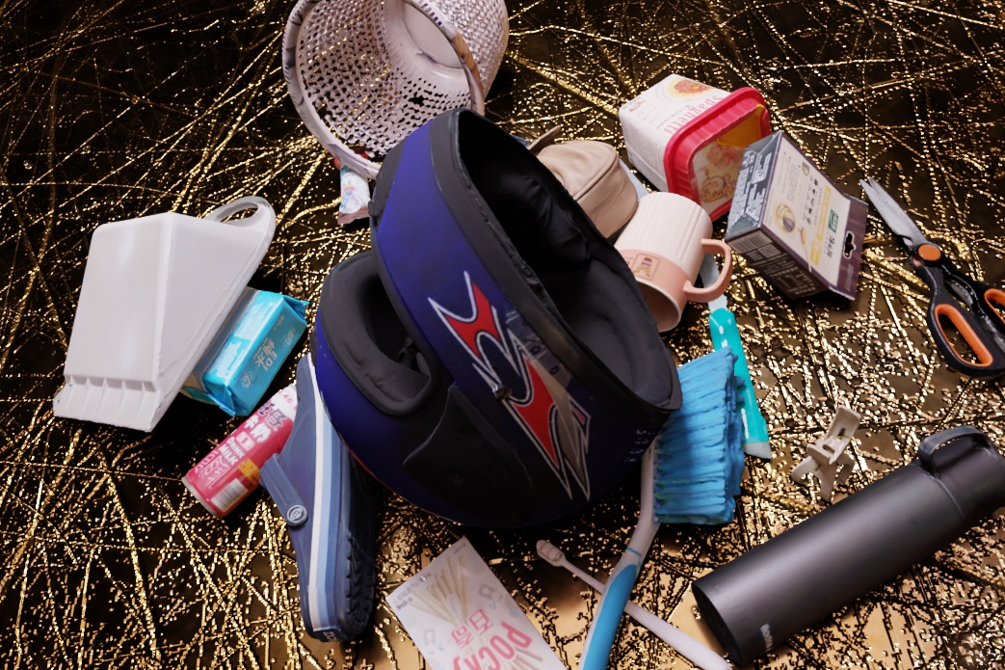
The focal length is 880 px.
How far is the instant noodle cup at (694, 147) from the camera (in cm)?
87.4
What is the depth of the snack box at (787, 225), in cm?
80.5
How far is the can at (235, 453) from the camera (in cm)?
82.6
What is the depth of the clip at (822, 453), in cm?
68.4
